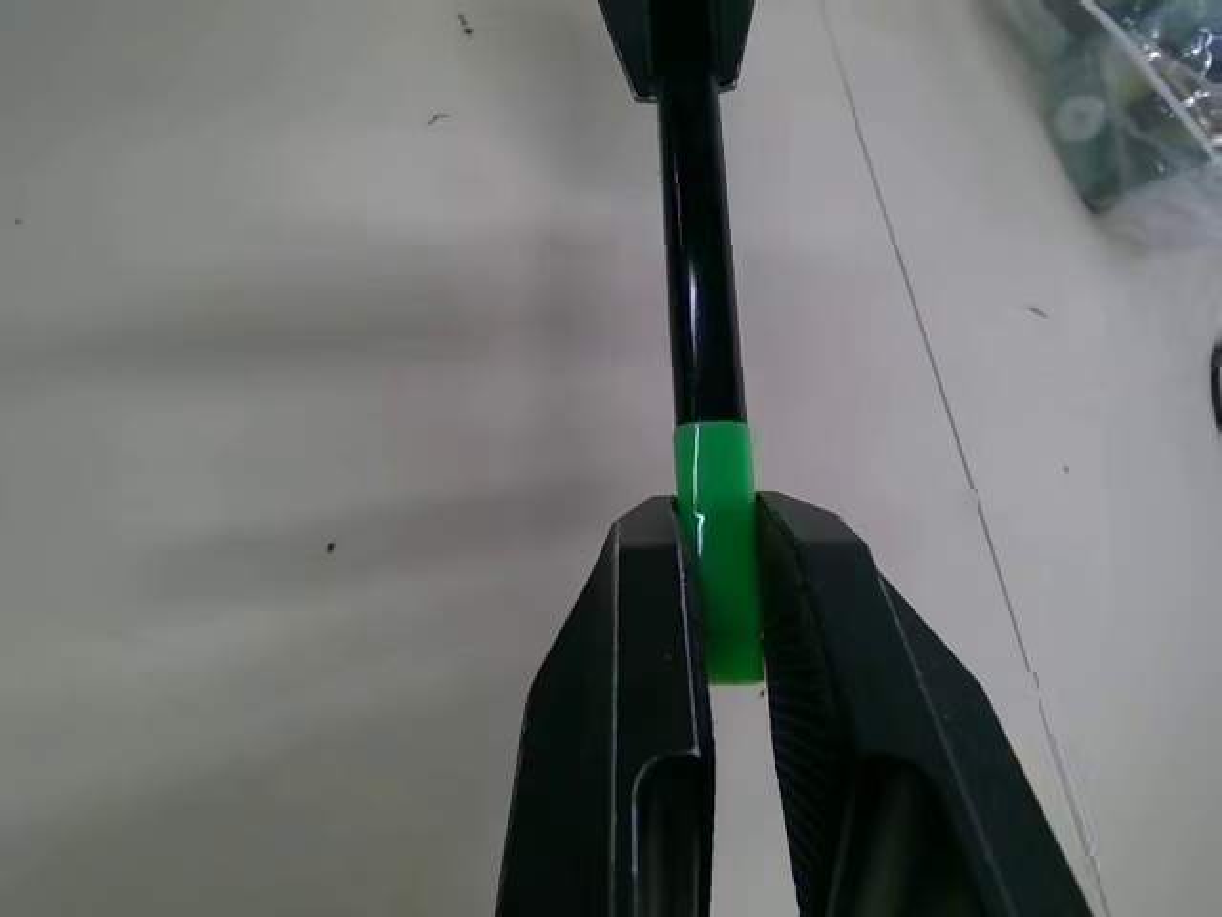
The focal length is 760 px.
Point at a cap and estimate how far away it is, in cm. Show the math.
Location: (718, 499)
Endpoints: (713, 423), (724, 682)
Apparent size = sqrt((724 - 713)**2 + (682 - 423)**2) = 259 px
True size ~ 3.3 cm
Distance from the camera = focal length * true size / apparent size = 760 * 3.3 / 259 = 9.7 cm
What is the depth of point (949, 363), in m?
0.289
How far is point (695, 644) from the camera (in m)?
0.068
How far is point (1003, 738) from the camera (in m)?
0.061
